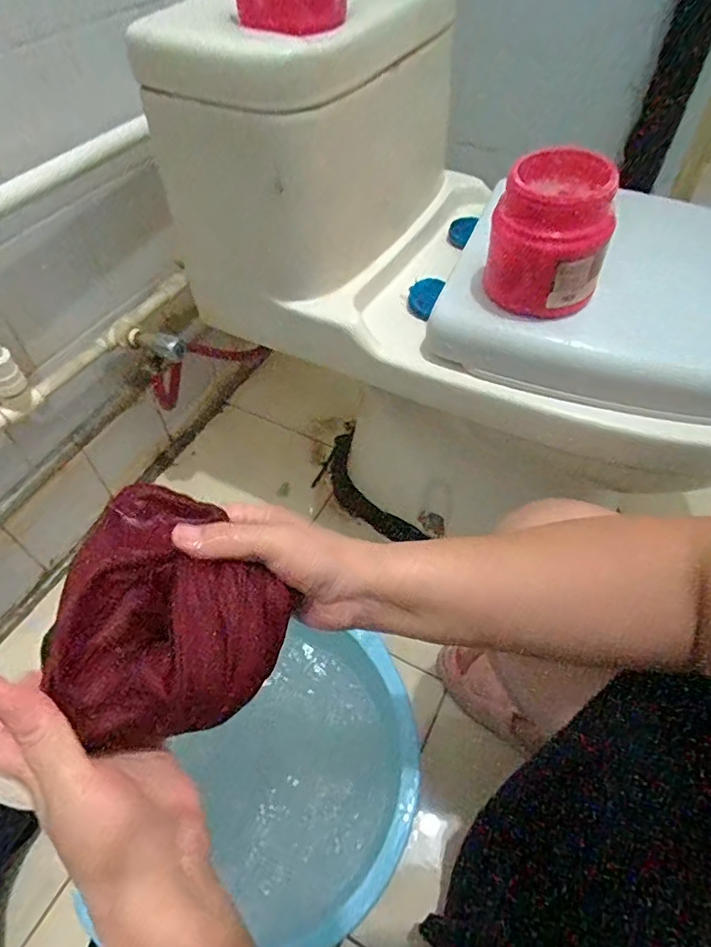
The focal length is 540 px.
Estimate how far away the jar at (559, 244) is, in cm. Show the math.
Edges: (551, 147), (551, 319)
Real span: about 15.0 cm
Apparent span = 319 - 147 = 172 px
Distance from the camera = focal length * real span / apparent span = 540 * 15.0 / 172 = 47.1 cm
